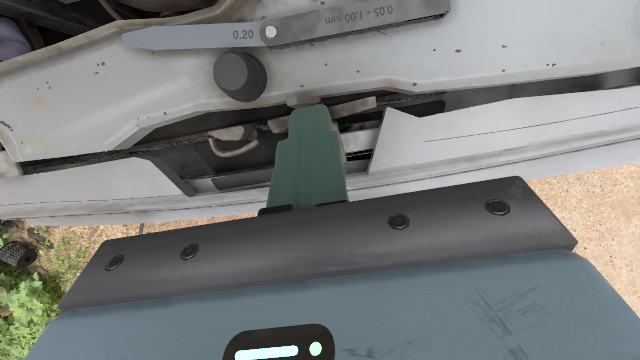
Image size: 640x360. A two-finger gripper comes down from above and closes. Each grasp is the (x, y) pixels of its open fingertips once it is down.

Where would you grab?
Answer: [[233, 115], [258, 40]]

